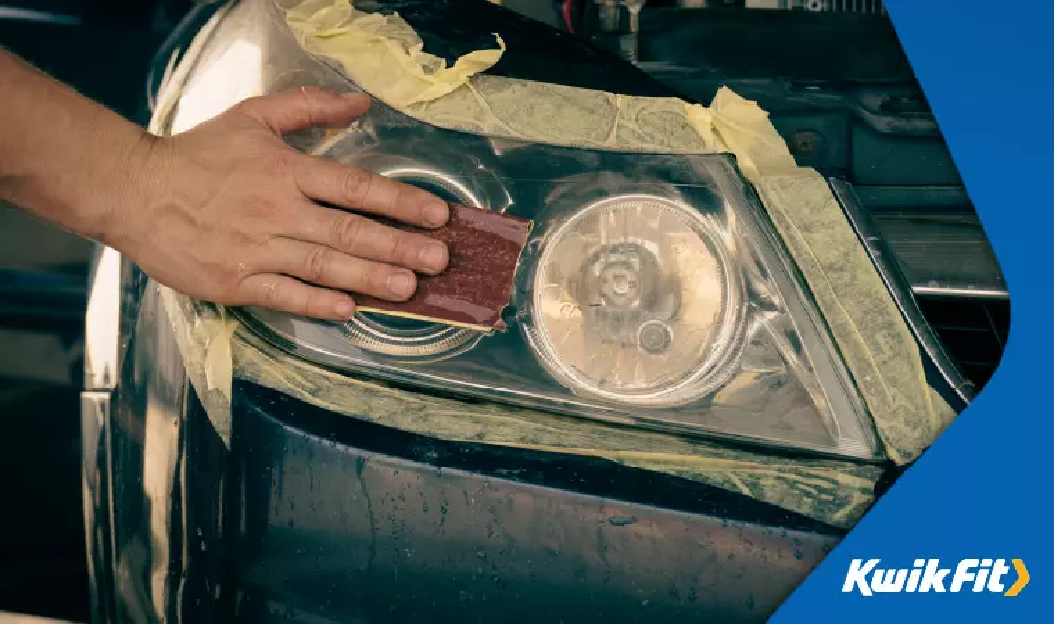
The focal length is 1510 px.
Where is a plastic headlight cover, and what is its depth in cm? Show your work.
Location: (588, 284)
Endpoints: (172, 118), (871, 423)
Span in pixels = sqrt((871 - 172)^2 + (423 - 118)^2) = 763 px
Real span: about 40.5 cm
Depth = focal length * real span / span in pixels = 1510 * 40.5 / 763 = 80.2 cm
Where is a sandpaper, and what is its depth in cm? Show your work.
Location: (465, 271)
Endpoints: (404, 316), (526, 219)
Span in pixels = sqrt((526 - 404)^2 + (316 - 219)^2) = 156 px
Real span: about 8.4 cm
Depth = focal length * real span / span in pixels = 1510 * 8.4 / 156 = 81.3 cm
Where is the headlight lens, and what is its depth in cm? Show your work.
Location: (637, 302)
Endpoints: (551, 236), (728, 372)
Span in pixels = sqrt((728 - 551)^2 + (372 - 236)^2) = 223 px
Real span: about 11.8 cm
Depth = focal length * real span / span in pixels = 1510 * 11.8 / 223 = 79.9 cm
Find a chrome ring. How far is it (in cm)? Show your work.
Location: (723, 325)
Endpoints: (531, 289), (745, 336)
Span in pixels = sqrt((745 - 531)^2 + (336 - 289)^2) = 219 px
Real span: about 11.5 cm
Depth = focal length * real span / span in pixels = 1510 * 11.5 / 219 = 79.3 cm
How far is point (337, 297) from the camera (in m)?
0.821
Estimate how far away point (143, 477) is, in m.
0.853
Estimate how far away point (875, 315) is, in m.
0.778
